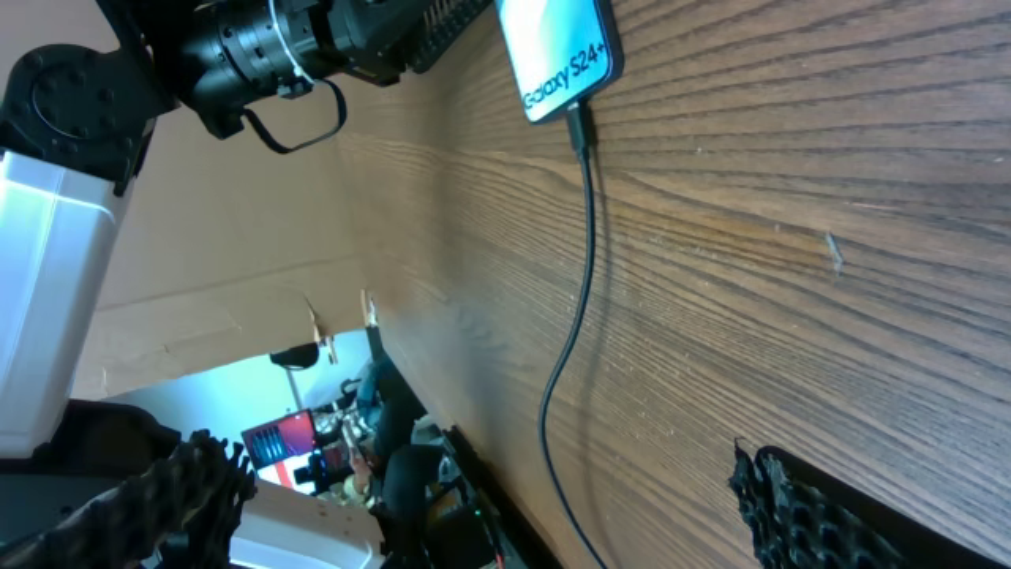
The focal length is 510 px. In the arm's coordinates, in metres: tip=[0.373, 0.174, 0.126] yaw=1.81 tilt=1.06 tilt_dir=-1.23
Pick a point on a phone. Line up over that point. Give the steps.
Phone: pixel (559, 32)
Going straight down, the gripper lands at: (898, 289)
Gap right in the picture ~ -0.171 m
Gap up in the picture ~ 0.059 m
Picture right, in the arm's axes = (cos(yaw), sin(yaw)) = (cos(1.81), sin(1.81)) = (-0.237, 0.972)
Picture up, in the arm's axes = (-sin(yaw), cos(yaw)) = (-0.972, -0.237)
Move = gap right * picture right + gap up * picture up = -0.171 * (-0.237, 0.972) + 0.059 * (-0.972, -0.237) = (-0.017, -0.180) m
New position = tip + move = (0.373, 0.174) + (-0.017, -0.180) = (0.356, -0.006) m
Distance to move = sqrt((-0.017)**2 + (-0.180)**2) = 0.181 m
Lined up to begin with (within 0.02 m)? 0.181 >= 0.02, so no
